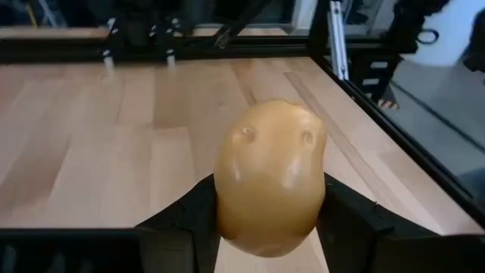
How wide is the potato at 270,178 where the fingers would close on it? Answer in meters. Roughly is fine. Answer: 0.04 m, roughly.
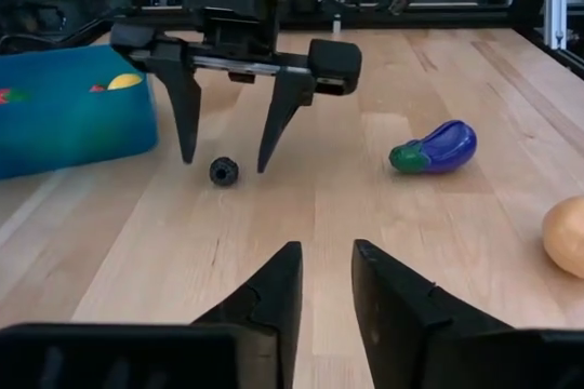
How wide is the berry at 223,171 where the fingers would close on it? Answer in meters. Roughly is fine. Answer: 0.02 m, roughly.
